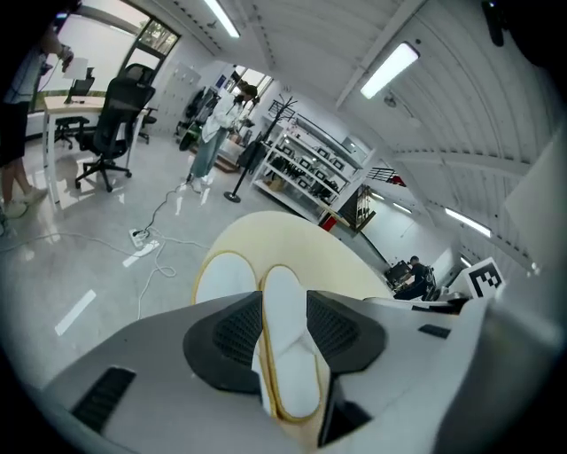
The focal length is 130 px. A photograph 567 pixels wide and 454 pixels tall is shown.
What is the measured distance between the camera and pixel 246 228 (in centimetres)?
39.0

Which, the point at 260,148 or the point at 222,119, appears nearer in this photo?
the point at 222,119

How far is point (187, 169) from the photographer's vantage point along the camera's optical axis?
6.640 feet

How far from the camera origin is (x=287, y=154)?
9.597 ft

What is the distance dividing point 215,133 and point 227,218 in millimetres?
1142

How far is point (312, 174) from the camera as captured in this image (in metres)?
2.929

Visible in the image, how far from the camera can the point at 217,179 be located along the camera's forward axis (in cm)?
242.4

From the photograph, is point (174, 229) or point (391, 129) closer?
point (174, 229)

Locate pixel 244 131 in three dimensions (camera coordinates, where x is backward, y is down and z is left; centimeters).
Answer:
(-721.7, -611.3, 256.1)

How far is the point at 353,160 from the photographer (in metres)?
2.766

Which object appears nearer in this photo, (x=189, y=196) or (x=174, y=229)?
(x=174, y=229)

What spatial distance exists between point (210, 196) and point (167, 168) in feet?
3.081

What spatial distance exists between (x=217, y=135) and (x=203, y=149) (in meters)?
0.268

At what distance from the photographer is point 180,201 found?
1.393 m

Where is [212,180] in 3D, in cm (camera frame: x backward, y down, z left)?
(-226.9, -90.4, 138.3)

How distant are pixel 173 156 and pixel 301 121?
284.5 centimetres

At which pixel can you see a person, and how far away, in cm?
(211, 134), 138.2 cm

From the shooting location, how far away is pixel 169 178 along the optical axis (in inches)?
61.41
